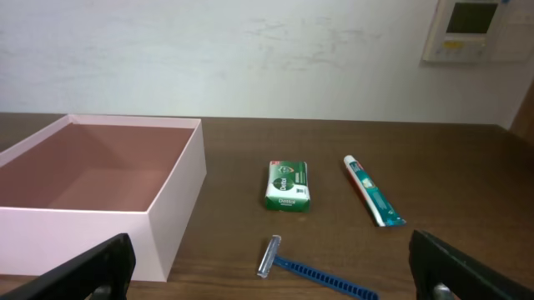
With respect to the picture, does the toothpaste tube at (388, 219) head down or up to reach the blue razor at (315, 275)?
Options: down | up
down

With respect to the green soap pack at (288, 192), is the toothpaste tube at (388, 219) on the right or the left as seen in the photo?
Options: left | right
right

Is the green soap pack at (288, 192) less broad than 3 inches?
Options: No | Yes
Yes

